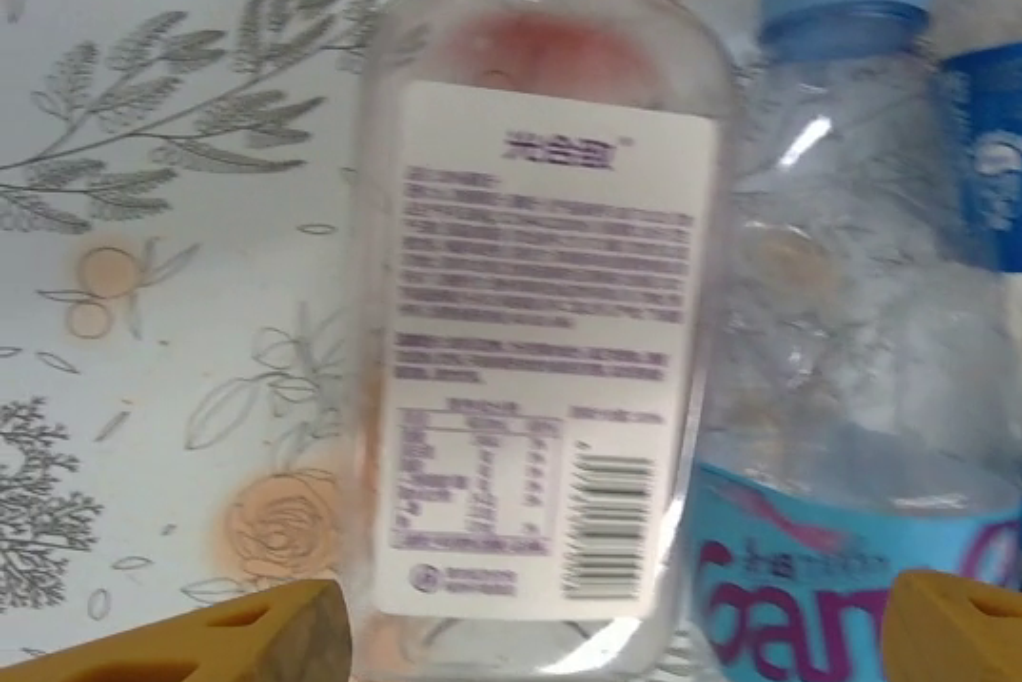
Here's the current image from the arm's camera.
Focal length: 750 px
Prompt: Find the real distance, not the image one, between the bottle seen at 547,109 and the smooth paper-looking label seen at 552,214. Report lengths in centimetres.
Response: Roughly 1.7 centimetres.

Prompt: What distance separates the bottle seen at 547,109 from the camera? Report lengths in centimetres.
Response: 12.1 centimetres.

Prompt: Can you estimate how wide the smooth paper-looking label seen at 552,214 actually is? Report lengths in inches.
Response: I'd say 2.1 inches.

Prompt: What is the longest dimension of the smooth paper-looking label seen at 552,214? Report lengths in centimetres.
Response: My estimate is 9.2 centimetres.

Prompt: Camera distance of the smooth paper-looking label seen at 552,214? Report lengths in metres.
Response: The smooth paper-looking label seen at 552,214 sits about 0.125 metres away.

